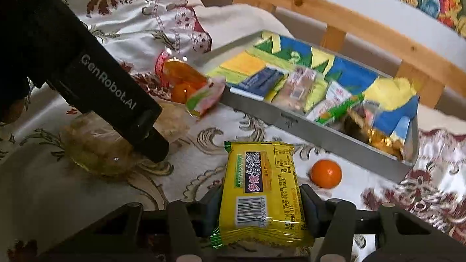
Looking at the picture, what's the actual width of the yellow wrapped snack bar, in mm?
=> 42
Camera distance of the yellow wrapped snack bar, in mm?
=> 131
